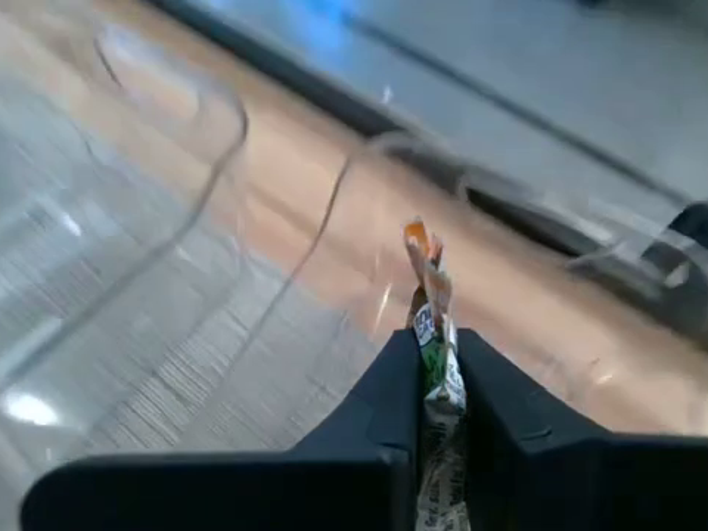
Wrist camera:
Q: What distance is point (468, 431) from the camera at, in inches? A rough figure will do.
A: 3
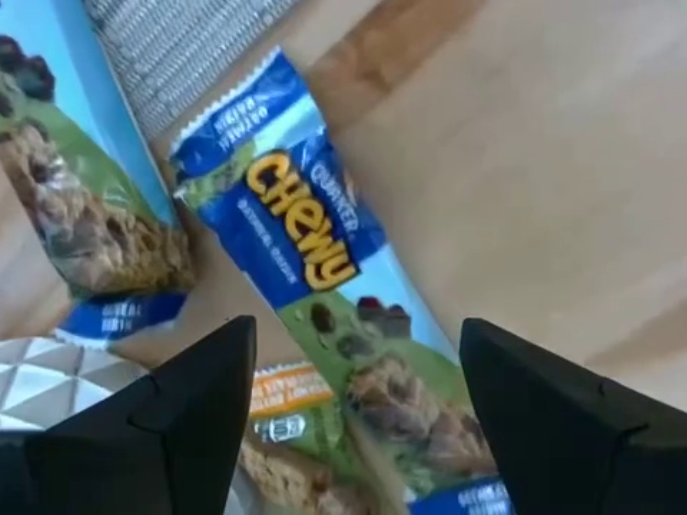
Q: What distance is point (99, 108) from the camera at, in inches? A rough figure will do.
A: 4
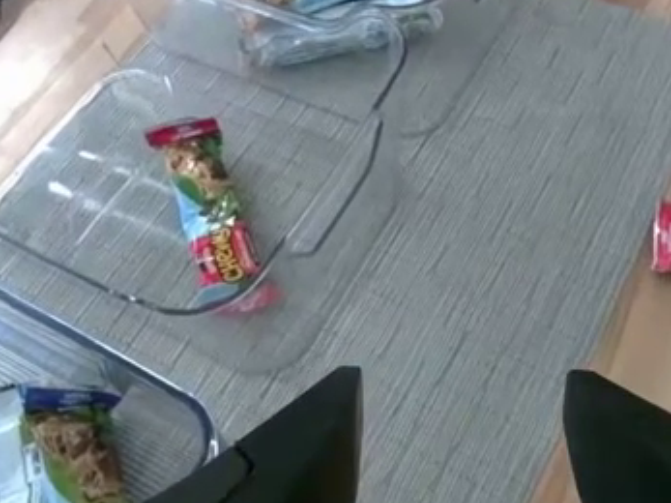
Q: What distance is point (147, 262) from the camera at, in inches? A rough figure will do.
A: 15
